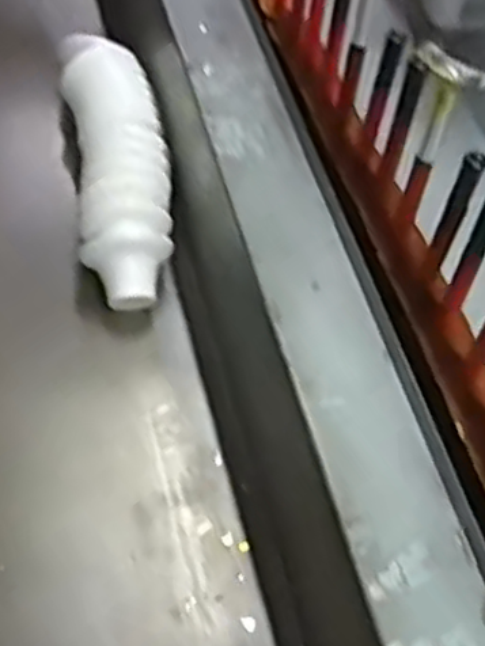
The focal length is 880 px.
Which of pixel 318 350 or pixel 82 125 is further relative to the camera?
pixel 82 125

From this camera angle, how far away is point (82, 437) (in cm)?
85.6

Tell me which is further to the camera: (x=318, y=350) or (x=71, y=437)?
(x=71, y=437)

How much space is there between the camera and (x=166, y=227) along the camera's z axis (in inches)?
38.21

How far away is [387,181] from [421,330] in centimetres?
15.8

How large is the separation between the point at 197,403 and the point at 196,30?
41.3 centimetres

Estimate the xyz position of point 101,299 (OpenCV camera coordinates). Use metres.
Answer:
(-0.152, -0.024, 0.953)

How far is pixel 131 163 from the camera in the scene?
0.978 meters

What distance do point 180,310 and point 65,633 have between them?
1.188 feet

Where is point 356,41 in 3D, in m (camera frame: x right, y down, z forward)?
(0.101, -0.247, 0.806)

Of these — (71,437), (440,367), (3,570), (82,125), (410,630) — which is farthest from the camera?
(82,125)

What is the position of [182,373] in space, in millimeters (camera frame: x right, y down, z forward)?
(-62, 54, 906)

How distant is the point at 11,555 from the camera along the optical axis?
2.565 ft

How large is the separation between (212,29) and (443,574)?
662 mm

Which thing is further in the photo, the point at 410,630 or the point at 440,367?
the point at 440,367

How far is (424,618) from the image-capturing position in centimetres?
58.8

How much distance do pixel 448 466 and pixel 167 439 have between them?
30.5 centimetres

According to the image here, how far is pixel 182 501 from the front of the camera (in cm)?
82.0

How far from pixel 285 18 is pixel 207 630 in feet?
2.046

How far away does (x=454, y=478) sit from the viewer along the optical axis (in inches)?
25.41

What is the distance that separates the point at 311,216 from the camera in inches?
32.42

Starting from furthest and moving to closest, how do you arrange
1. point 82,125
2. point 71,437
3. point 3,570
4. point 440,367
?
point 82,125
point 71,437
point 3,570
point 440,367

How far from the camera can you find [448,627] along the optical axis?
0.588 m
